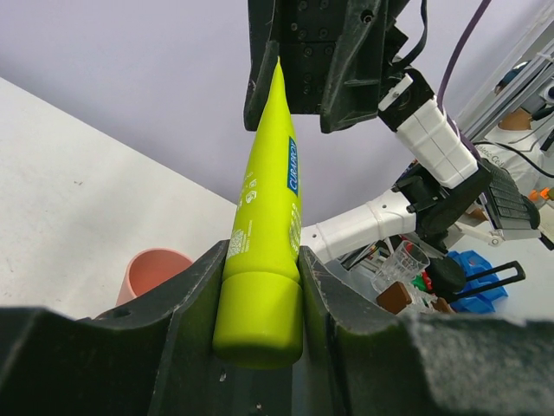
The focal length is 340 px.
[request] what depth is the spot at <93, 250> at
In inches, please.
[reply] 20
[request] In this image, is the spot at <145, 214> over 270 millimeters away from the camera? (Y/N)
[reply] Y
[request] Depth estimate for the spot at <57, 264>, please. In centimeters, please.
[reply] 47
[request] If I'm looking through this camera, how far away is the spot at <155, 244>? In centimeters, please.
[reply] 59
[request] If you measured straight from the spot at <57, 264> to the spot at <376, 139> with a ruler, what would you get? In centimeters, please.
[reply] 65
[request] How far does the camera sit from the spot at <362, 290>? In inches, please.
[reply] 34
